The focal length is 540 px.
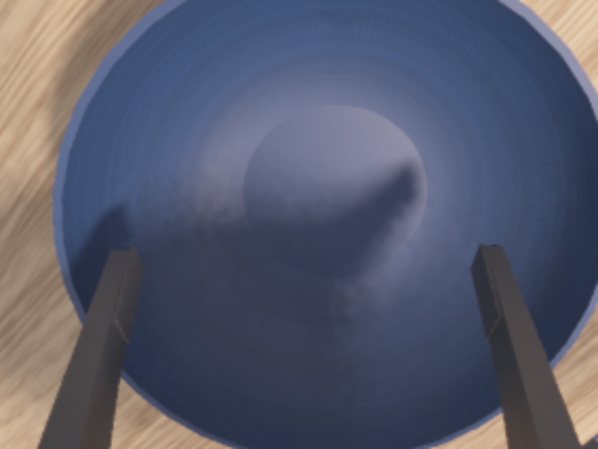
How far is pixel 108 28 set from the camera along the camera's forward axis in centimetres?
17.2

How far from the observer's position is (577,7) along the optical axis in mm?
164

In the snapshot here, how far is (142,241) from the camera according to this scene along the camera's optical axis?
0.588 ft

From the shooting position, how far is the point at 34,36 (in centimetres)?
17.3

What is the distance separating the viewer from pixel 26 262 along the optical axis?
8.37 inches

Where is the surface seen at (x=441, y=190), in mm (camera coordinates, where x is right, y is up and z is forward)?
(51, 12, 190)

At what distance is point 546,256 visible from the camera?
6.71 inches

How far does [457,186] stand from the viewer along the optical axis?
188mm

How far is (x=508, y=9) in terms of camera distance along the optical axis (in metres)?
0.118
